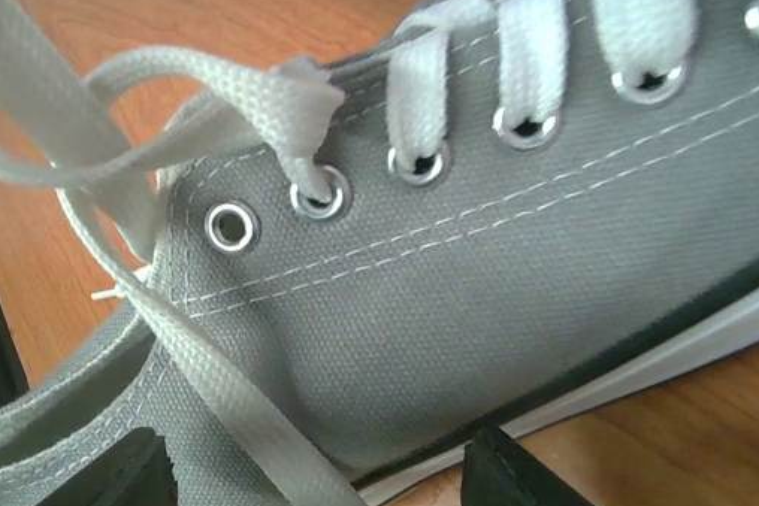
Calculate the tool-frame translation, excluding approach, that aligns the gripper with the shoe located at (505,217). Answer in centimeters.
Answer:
Move 2.8 centimeters right and 3.8 centimeters up.
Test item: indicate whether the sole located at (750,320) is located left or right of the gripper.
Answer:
Going by the photo, right.
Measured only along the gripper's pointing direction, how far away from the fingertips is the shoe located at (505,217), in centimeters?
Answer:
1.1 centimeters ahead.
